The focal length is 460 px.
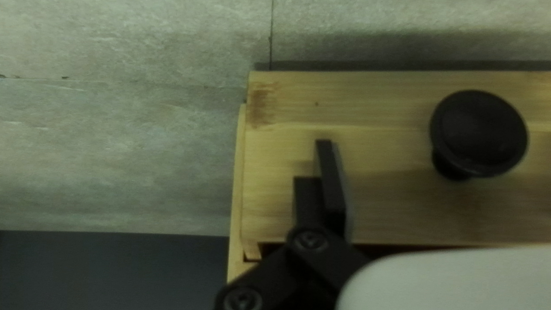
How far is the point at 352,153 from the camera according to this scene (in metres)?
0.173

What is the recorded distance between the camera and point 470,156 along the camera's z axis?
6.21 inches

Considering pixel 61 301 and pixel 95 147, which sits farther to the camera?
pixel 61 301

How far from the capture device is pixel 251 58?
194 millimetres

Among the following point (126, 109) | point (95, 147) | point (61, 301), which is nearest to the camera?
point (126, 109)

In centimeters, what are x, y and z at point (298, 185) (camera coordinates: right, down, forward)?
(0.7, 0.9, 13.5)

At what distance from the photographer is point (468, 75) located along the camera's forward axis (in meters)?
0.184

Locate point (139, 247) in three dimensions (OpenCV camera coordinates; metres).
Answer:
(-0.150, 0.101, 0.506)

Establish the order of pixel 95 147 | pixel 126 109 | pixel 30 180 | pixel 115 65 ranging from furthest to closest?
pixel 30 180, pixel 95 147, pixel 126 109, pixel 115 65

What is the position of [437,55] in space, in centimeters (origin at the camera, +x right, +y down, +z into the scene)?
(6.7, -4.1, 19.1)

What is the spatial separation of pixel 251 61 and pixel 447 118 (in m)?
0.083

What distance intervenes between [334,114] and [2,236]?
18.49 inches

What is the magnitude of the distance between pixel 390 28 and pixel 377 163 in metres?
0.052

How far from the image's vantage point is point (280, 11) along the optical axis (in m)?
0.168

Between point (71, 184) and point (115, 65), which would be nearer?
point (115, 65)

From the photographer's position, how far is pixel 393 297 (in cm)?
7.5

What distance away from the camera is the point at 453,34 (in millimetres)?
177

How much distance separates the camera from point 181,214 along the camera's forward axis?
420 millimetres

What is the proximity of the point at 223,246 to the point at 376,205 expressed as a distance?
36.8 cm

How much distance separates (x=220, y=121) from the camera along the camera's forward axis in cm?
25.0

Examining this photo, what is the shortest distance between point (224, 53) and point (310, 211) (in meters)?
0.094

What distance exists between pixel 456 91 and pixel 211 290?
0.387 m

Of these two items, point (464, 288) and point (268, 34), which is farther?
point (268, 34)
